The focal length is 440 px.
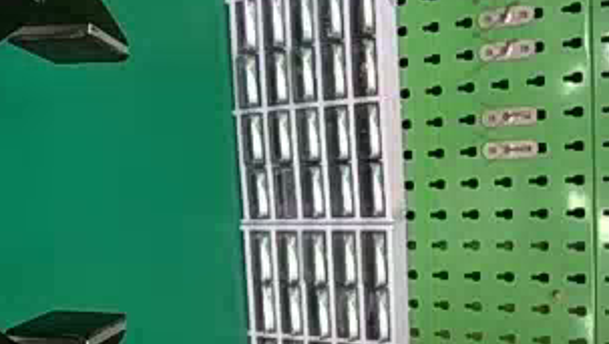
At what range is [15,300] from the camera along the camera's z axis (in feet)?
1.06

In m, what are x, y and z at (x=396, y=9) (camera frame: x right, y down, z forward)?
(0.149, -0.262, 0.700)

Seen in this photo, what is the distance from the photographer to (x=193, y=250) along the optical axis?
0.54 meters

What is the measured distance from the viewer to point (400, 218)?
2.164ft

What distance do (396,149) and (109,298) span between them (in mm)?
430

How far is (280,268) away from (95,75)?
13.70 inches

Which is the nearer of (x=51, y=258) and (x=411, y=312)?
(x=51, y=258)

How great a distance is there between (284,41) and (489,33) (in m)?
0.31

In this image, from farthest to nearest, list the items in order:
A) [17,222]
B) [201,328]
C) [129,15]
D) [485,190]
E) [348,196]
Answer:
[485,190]
[348,196]
[201,328]
[129,15]
[17,222]

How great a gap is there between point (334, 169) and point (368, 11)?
21.2 cm

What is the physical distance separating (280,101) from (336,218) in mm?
181

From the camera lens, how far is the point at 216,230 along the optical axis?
23.01 inches

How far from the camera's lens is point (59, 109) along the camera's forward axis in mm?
372

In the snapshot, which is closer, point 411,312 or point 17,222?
point 17,222

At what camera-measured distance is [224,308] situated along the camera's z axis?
1.938ft

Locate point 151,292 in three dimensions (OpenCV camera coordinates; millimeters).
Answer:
(-162, 128, 462)

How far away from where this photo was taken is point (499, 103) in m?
0.66

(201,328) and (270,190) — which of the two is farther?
(270,190)

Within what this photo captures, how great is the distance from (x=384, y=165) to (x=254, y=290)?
26.5cm

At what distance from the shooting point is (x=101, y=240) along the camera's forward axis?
404 millimetres

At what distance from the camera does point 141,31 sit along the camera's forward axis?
1.561 ft

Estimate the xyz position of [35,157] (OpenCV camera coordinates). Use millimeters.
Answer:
(-212, -11, 348)

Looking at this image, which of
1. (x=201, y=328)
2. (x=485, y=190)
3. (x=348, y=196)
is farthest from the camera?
(x=485, y=190)
